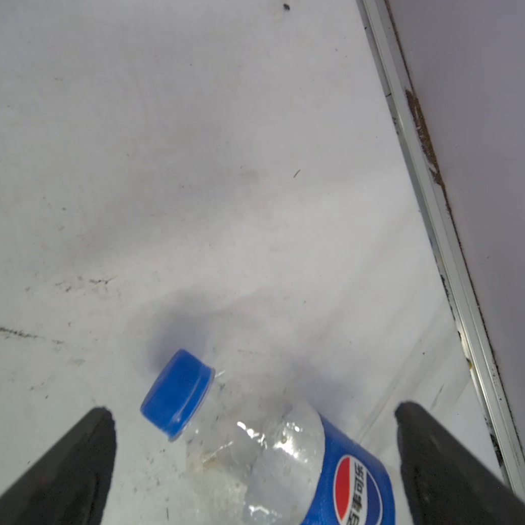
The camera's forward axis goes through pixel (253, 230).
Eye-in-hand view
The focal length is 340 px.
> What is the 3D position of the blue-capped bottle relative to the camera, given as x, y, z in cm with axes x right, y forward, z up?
(1.3, 14.4, -9.9)
